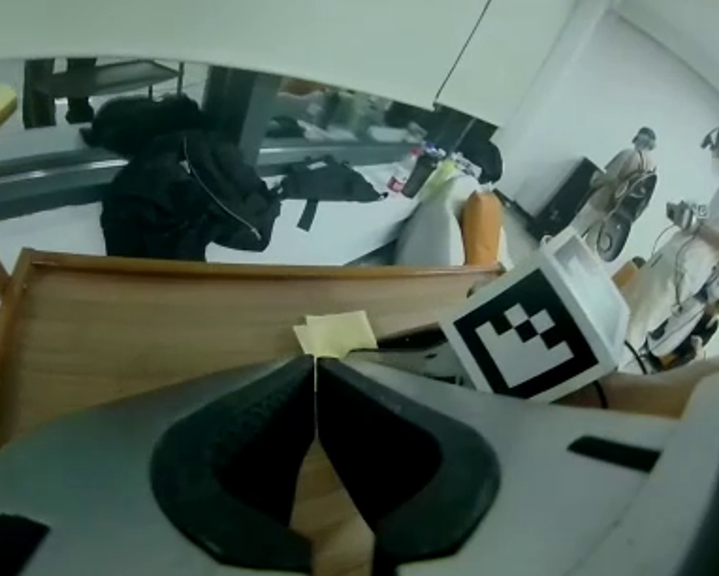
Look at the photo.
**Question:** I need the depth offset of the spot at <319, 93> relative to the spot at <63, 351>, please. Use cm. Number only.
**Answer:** 103.7

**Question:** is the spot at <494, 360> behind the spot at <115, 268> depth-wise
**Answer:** no

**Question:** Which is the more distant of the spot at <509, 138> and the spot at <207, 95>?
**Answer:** spot at <509, 138>

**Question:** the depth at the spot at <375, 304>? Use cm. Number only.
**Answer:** 32.0

